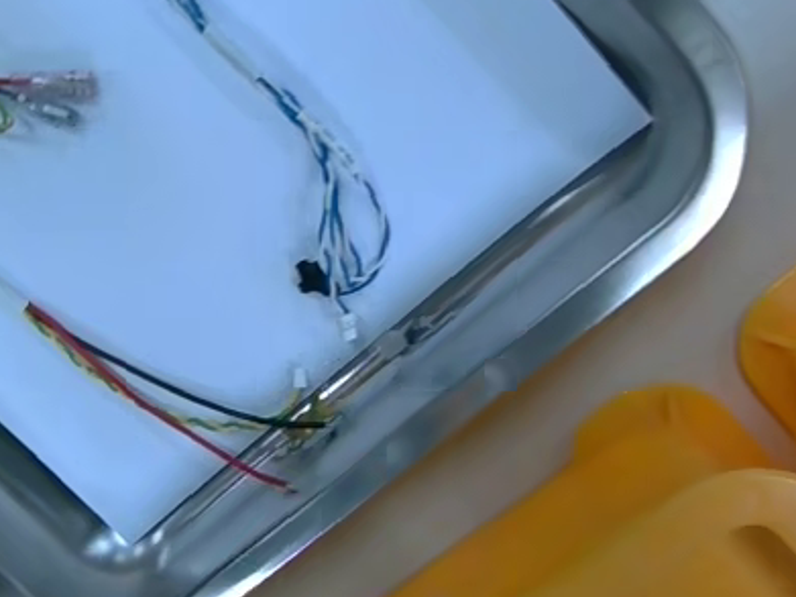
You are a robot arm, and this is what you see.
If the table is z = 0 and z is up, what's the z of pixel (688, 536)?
6.8 cm

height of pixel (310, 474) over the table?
2.5 cm

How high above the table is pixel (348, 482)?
3.2 cm

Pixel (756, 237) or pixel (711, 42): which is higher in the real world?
pixel (711, 42)

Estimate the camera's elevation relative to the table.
23.1 cm

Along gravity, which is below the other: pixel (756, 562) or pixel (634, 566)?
pixel (756, 562)

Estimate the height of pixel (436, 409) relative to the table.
3.2 cm

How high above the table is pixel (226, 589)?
3.1 cm

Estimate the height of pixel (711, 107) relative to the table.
3.3 cm

